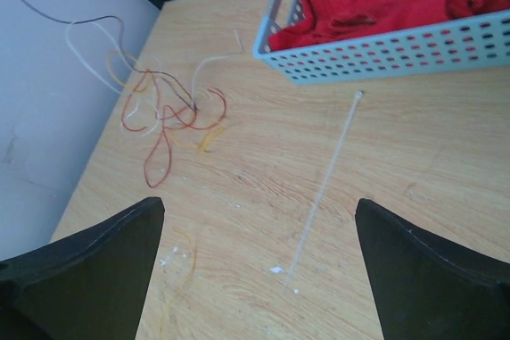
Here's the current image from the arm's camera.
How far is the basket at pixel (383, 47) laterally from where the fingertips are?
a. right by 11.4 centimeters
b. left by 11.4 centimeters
a
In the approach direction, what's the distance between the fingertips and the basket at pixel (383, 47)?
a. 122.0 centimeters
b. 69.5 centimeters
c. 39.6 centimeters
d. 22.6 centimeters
d
